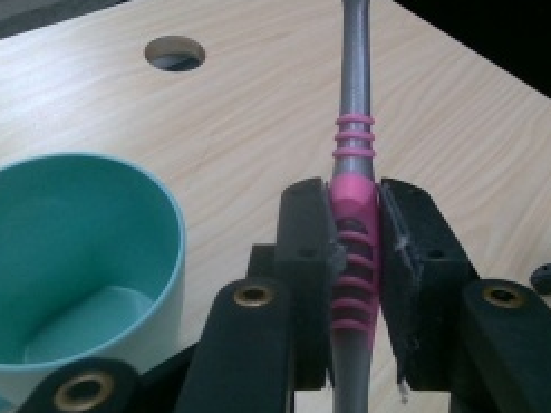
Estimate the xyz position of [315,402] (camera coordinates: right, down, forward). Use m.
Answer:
(0.021, 0.100, 0.248)

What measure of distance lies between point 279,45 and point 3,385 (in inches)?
13.89

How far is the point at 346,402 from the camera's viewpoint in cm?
9.2

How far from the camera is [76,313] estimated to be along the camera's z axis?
257 mm

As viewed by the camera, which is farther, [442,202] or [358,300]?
[442,202]

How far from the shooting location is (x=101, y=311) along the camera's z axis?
0.26m

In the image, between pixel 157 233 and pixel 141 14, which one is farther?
pixel 141 14

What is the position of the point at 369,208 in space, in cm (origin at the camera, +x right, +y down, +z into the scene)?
(1.7, 0.0, 8.8)

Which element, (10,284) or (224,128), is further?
(224,128)

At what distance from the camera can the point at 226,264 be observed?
0.29 meters

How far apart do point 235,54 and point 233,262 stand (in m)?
0.20

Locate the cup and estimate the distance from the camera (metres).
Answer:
(43, 257), 0.224 metres

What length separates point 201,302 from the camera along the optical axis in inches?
10.76

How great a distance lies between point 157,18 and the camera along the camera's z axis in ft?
1.42

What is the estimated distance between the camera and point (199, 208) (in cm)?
31.2

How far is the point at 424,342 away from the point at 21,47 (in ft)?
1.33

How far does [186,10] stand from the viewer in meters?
0.45

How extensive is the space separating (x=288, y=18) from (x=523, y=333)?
44.6 centimetres

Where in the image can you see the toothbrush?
(353, 146)
